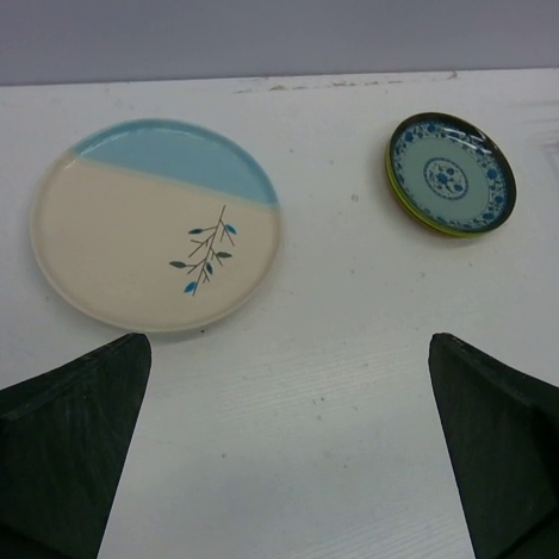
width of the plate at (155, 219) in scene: 209 millimeters
